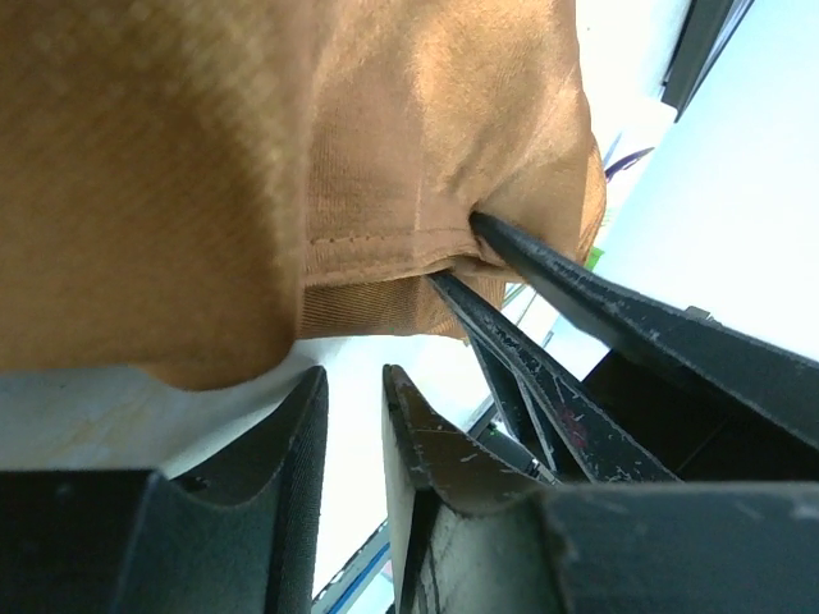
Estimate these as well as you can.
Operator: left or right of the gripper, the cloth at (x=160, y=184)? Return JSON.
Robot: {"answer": "left"}
